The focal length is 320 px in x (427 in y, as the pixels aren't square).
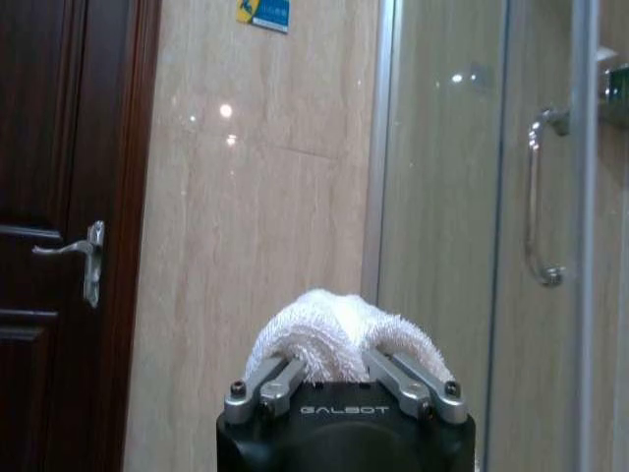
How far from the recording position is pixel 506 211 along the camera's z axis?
16.72 inches

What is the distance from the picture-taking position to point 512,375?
1.328ft

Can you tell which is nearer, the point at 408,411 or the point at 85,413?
the point at 408,411

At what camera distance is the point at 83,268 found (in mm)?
738

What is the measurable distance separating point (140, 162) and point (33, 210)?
0.943ft

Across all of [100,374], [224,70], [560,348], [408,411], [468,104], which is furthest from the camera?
[224,70]

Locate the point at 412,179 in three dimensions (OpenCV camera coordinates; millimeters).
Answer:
(214, -106, 743)

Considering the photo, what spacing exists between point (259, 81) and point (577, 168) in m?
0.62

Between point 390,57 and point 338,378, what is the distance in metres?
0.78

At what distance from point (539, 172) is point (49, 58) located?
0.99 m

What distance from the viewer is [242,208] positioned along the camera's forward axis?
2.403 feet

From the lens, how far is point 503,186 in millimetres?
433

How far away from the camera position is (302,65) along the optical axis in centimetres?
77.5

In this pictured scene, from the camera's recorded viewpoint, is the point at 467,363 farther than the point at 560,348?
Yes

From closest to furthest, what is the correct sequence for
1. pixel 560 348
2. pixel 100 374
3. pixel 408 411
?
pixel 408 411
pixel 560 348
pixel 100 374

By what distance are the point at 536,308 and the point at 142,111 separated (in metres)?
0.75

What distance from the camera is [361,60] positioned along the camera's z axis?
81.1 cm

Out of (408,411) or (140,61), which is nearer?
(408,411)

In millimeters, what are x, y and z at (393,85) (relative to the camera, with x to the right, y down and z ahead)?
(183, -289, 795)

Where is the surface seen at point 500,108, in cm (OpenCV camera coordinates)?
(25.5, -14.0, 45.2)

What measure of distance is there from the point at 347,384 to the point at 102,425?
2.337ft

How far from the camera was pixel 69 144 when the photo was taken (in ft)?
2.43

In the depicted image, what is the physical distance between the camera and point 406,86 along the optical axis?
2.538 feet
